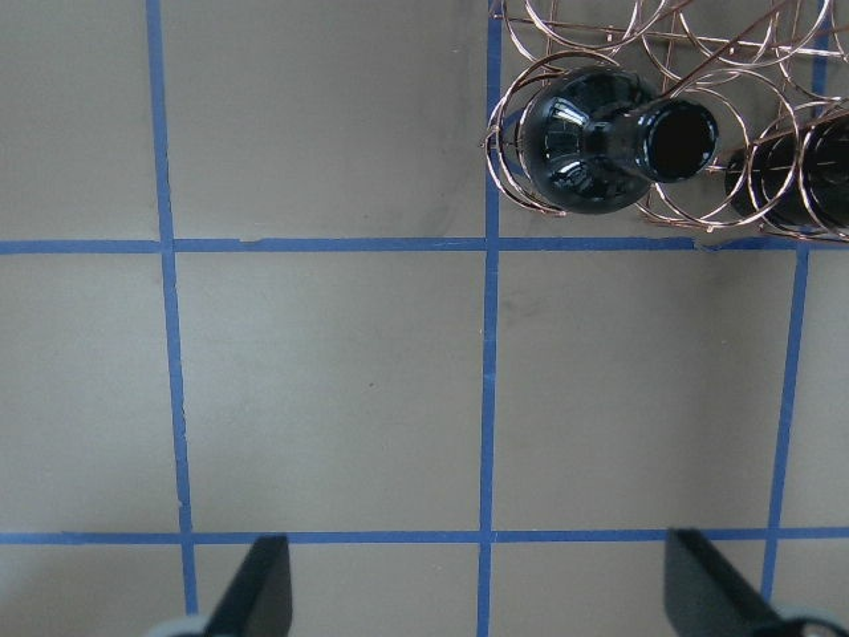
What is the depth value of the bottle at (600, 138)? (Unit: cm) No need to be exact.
26 cm
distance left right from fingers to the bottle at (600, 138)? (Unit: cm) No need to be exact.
6 cm right
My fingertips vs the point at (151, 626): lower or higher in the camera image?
higher
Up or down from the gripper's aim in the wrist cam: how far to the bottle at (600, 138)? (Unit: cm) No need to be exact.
12 cm up
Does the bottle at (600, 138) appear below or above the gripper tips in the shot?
above
